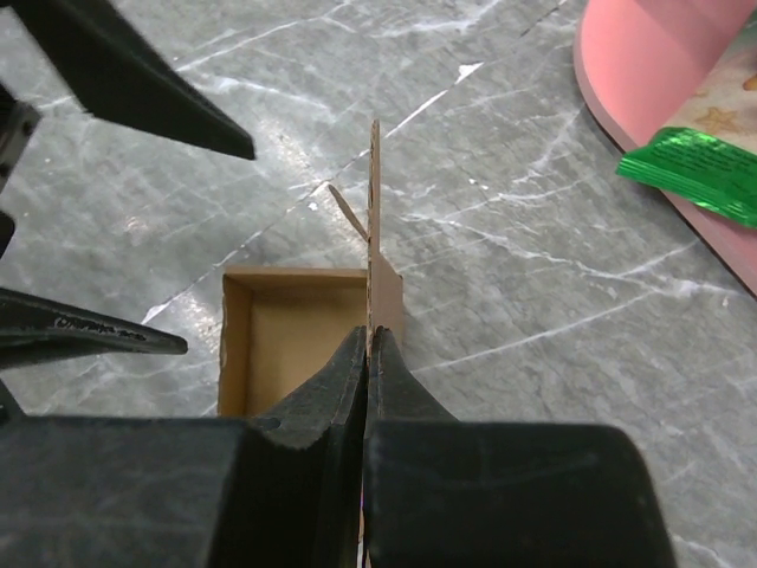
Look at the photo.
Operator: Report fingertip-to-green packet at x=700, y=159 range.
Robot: The fingertips are 26.1 cm from the green packet at x=700, y=159.
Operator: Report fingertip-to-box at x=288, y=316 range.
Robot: The fingertips are 19.0 cm from the box.
